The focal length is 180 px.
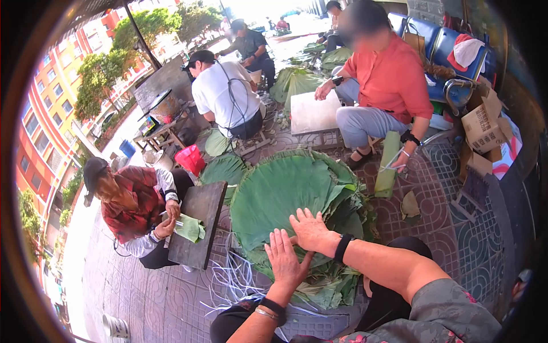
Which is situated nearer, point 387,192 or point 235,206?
point 235,206

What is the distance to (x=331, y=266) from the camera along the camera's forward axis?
66.8 cm

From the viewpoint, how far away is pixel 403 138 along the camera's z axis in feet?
2.35

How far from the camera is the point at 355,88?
3.331 ft

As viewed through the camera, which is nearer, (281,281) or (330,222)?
(281,281)

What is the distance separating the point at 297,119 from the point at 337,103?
0.31m

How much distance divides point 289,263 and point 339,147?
1.00 m

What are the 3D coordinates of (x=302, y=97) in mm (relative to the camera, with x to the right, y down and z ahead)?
(140, -560, 1208)

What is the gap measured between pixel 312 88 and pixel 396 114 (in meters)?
0.90

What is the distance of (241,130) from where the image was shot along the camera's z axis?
1.17 meters

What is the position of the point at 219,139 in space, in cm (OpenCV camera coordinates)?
(-66.0, -34.3, 170.9)

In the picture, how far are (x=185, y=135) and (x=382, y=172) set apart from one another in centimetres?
199.6

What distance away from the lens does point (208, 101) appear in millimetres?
1011

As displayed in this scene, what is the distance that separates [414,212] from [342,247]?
74.6 cm

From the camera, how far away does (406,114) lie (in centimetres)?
76.2

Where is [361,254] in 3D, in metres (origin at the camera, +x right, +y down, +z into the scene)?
(0.159, 0.164, 0.303)

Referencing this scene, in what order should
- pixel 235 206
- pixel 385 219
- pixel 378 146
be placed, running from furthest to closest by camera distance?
pixel 378 146 → pixel 385 219 → pixel 235 206

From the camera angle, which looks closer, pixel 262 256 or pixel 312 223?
pixel 312 223

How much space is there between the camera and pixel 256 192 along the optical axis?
0.61m

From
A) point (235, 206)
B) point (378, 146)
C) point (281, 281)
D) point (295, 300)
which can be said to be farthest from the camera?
point (378, 146)

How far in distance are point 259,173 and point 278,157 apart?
0.306 feet

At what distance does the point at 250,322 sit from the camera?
292 millimetres

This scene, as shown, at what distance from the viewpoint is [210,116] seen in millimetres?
1155
